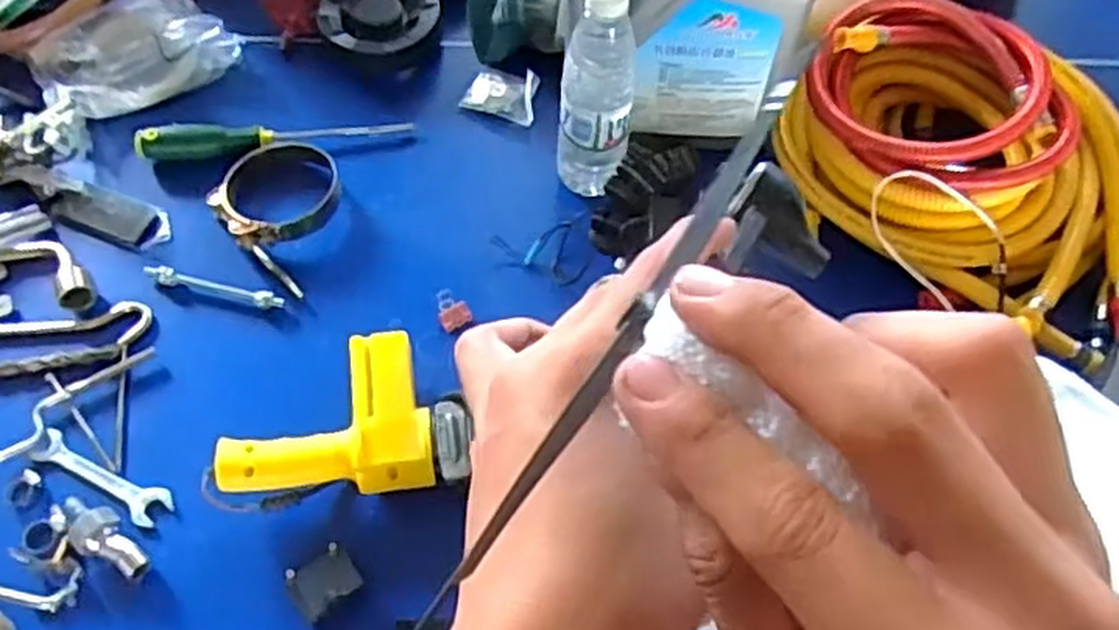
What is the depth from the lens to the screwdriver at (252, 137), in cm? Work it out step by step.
Opposite edges: (135, 134), (411, 132)
Actual size parallel to the image plane ≈ 26.1 cm
Size in pixels = sqrt((411 - 135)^2 + (134 - 132)^2) = 276 px
Focal length ≈ 880 px
Depth = focal length * actual size / size in pixels = 880 * 26.1 / 276 = 83.2 cm
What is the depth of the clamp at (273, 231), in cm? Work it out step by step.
Opposite edges: (206, 201), (304, 293)
Actual size parallel to the image plane ≈ 12.0 cm
Size in pixels = sqrt((304 - 206)^2 + (293 - 201)^2) = 134 px
Depth = focal length * actual size / size in pixels = 880 * 12.0 / 134 = 78.8 cm
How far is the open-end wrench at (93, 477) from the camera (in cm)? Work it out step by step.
Opposite edges: (45, 434), (174, 512)
Actual size parallel to the image plane ≈ 11.6 cm
Size in pixels = sqrt((174 - 45)^2 + (512 - 434)^2) = 151 px
Depth = focal length * actual size / size in pixels = 880 * 11.6 / 151 = 67.6 cm
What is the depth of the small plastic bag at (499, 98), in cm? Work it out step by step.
Opposite edges: (458, 103), (532, 103)
Actual size parallel to the image plane ≈ 7.4 cm
Size in pixels = 532 - 458 = 74 px
Depth = focal length * actual size / size in pixels = 880 * 7.4 / 74 = 88.0 cm
